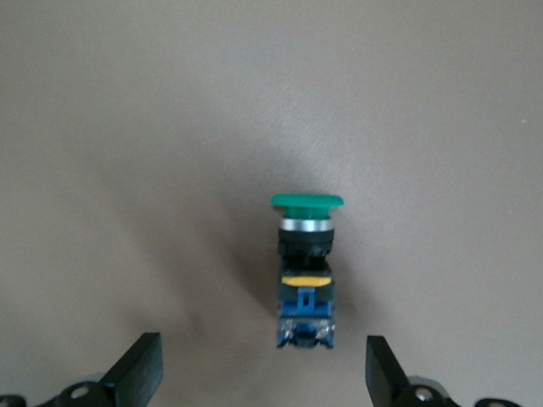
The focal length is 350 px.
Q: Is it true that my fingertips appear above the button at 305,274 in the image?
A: No.
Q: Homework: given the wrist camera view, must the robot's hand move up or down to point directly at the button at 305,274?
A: Up.
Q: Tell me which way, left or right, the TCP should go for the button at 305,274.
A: Right.
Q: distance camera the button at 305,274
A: 0.171 m.
